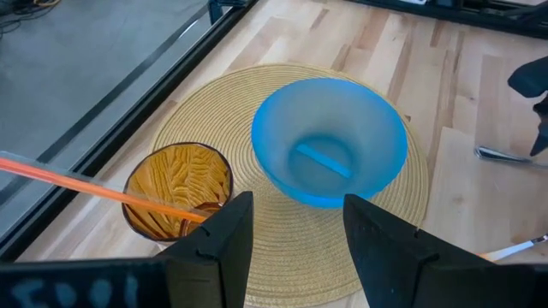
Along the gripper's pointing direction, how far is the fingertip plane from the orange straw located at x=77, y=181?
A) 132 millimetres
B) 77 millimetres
B
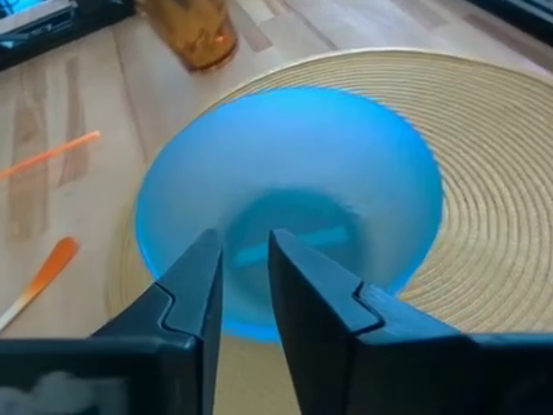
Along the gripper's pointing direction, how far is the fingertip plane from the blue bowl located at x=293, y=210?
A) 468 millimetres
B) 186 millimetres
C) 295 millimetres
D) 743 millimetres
B
